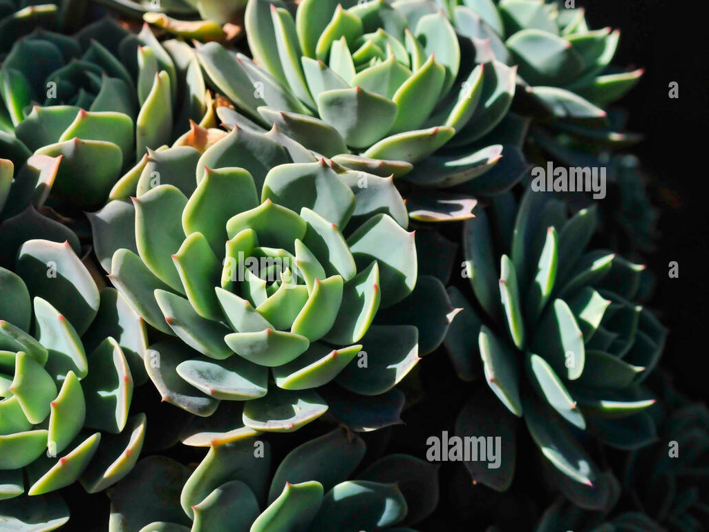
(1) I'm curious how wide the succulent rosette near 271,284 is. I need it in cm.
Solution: 10.0 centimetres
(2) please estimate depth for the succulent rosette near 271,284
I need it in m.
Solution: 0.352 metres
